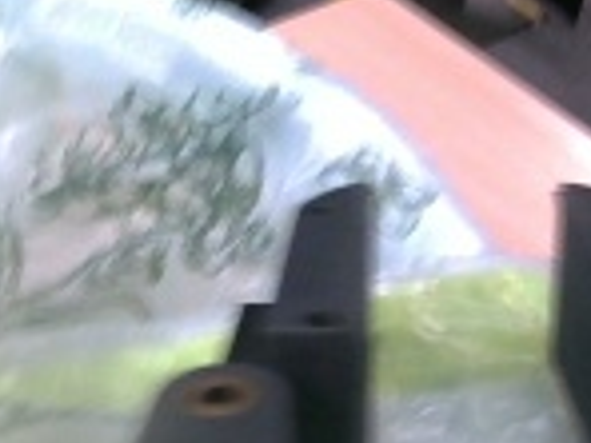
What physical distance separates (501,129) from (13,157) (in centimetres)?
39.9

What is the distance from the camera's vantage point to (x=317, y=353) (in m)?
0.075

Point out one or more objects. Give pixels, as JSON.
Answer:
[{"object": "yellow-green band", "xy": [453, 325]}]

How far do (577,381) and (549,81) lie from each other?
5.443 ft

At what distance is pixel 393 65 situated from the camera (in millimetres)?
597

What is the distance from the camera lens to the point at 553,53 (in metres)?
1.717

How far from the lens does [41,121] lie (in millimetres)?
194

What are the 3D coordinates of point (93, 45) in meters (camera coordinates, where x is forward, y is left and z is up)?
(0.189, 0.042, 0.037)

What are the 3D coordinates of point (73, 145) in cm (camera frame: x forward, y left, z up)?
(19.2, 4.7, 1.6)

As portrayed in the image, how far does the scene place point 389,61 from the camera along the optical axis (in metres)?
0.599

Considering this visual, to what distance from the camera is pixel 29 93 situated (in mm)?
194

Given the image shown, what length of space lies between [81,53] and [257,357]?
0.423ft

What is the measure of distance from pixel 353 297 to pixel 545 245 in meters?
0.412

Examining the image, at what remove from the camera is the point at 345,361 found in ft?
0.247

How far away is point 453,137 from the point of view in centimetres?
53.9
